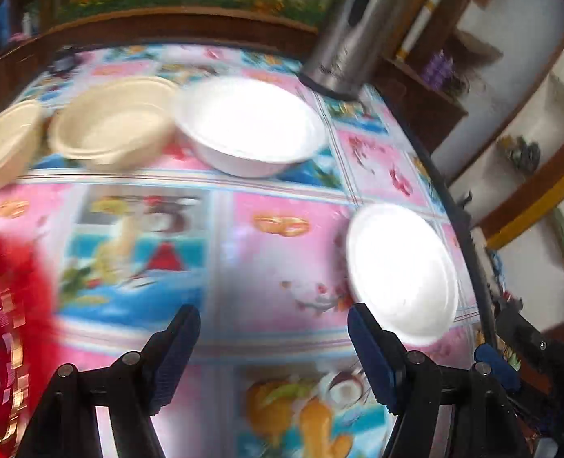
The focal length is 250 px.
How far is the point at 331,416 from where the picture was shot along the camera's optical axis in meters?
0.148

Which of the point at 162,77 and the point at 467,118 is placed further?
the point at 467,118

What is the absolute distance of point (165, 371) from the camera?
0.217 ft

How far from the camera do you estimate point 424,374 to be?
0.060 metres

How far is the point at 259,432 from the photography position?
0.130 meters

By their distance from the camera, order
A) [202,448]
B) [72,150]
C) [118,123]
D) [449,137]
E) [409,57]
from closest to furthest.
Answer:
[202,448] < [72,150] < [118,123] < [409,57] < [449,137]

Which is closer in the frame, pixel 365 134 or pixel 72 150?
pixel 72 150

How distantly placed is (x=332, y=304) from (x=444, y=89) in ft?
4.915

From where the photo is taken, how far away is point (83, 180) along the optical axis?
18.7 cm

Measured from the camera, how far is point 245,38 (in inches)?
35.54

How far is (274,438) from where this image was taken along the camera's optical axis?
0.426ft

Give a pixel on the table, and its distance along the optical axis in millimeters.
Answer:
(286, 267), 206 millimeters

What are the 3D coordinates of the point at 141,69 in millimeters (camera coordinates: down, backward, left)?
(-275, -315, 234)

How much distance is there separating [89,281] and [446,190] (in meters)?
0.489

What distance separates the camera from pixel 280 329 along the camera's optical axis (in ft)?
0.580

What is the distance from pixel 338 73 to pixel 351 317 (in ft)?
1.357

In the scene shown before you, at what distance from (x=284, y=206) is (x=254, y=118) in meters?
0.117

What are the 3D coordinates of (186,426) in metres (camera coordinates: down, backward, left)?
(0.130, -0.119, 0.062)
